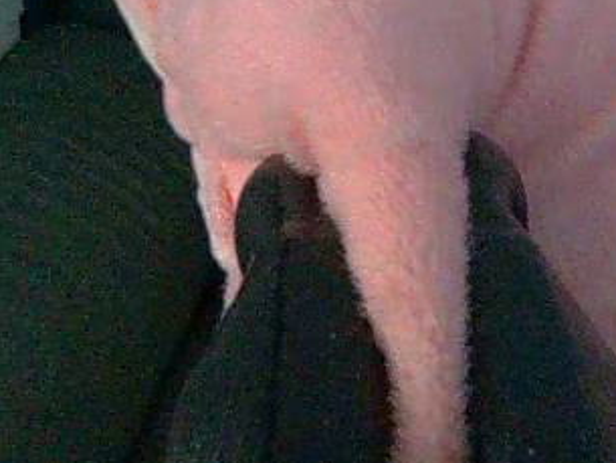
What's the depth of the spot at <584, 144> in this frame?
1. 22.3 cm 2. 11.4 cm
2. 11.4 cm
Determine the distance from the spot at <340, 41> to the spot at <47, 284>.
1. 72.9 cm 2. 16.8 cm 3. 8.0 cm 4. 34.9 cm
4. 34.9 cm
Can you tell how far the spot at <340, 41> is from the camera?
1. 4.7 cm 2. 7.4 cm
2. 7.4 cm
